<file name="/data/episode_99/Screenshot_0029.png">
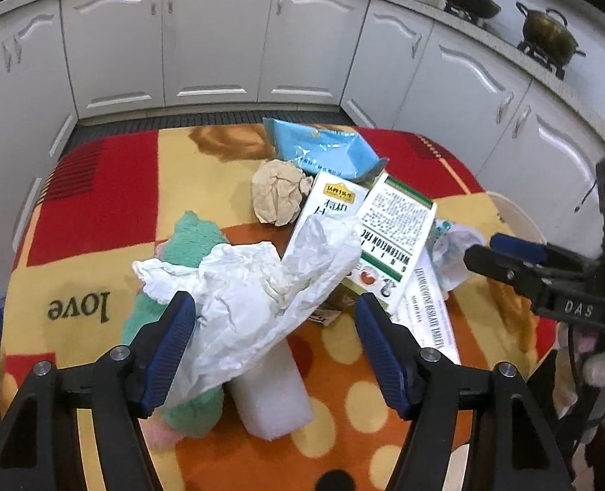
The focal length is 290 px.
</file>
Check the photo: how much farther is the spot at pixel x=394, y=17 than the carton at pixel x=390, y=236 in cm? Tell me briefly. by 70.9 cm
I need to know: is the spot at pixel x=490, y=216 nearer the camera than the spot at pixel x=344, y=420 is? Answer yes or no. no
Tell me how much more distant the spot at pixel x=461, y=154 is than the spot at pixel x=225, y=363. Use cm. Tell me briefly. 70.8 cm, approximately.
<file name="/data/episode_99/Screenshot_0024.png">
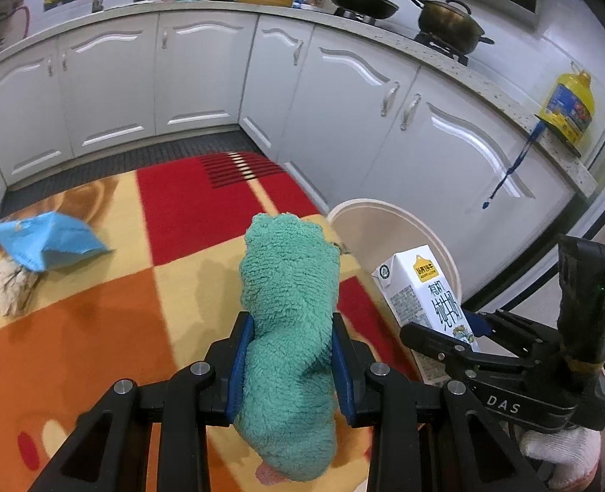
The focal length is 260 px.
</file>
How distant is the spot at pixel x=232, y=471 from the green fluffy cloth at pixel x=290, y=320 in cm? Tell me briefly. About 12.8 cm apart.
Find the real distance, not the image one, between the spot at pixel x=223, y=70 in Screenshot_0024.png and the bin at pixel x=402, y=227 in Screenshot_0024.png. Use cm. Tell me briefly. Just about 114.4 cm.
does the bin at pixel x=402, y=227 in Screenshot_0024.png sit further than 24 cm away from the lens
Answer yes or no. yes
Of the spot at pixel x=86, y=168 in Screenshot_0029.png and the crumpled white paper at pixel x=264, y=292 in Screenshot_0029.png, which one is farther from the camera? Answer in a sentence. The spot at pixel x=86, y=168 in Screenshot_0029.png is the farther one.
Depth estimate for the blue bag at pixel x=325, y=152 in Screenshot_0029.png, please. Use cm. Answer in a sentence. It's 25.0 cm away.
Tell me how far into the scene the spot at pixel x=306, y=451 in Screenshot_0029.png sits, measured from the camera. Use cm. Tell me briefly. About 14.7 cm.
